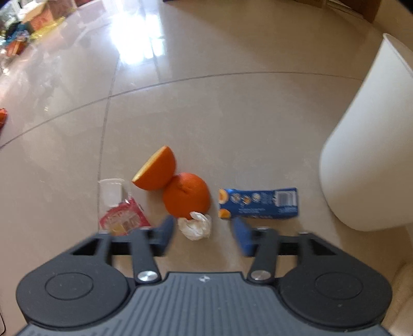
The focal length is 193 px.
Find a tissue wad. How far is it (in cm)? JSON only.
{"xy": [195, 225], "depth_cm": 24.7}
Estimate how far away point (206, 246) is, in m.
0.276
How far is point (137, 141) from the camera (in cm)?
35.9
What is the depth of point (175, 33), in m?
0.544
